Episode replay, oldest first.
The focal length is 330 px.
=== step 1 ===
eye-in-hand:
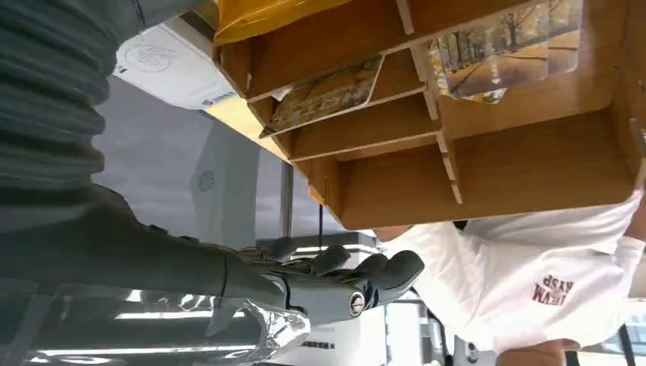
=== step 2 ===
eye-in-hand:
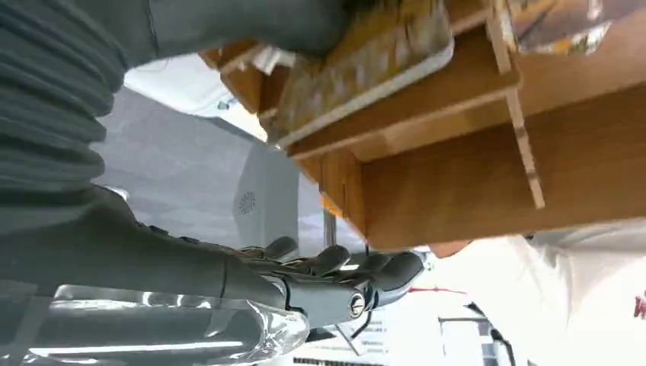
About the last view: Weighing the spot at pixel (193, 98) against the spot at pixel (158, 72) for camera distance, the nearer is the spot at pixel (158, 72).
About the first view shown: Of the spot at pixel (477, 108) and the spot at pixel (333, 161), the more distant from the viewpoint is the spot at pixel (333, 161).
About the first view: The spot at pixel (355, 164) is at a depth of 283 millimeters.
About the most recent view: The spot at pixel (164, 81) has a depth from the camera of 197 millimeters.
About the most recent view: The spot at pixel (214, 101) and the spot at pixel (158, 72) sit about 43 millimeters from each other.
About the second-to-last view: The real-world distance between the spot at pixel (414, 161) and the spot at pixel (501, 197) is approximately 67 millimeters.
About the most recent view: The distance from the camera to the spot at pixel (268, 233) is 1301 millimeters.
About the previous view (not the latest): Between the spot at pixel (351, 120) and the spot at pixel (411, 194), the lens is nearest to the spot at pixel (351, 120).
